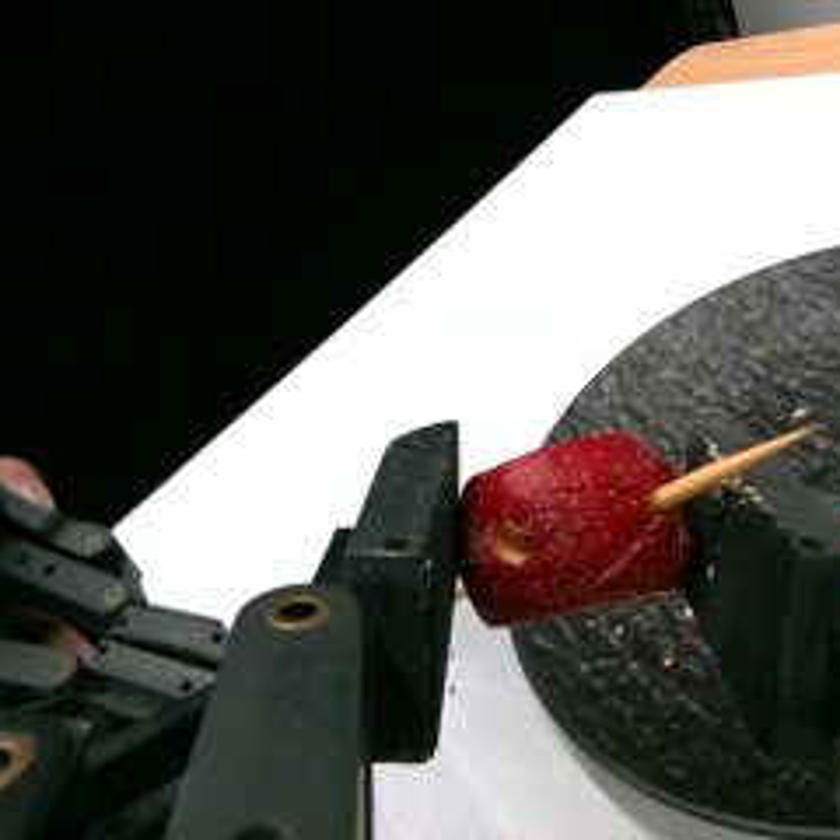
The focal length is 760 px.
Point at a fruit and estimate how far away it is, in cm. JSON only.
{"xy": [575, 547], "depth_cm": 8.7}
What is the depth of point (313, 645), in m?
0.06
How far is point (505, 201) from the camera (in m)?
0.57
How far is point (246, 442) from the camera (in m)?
0.54
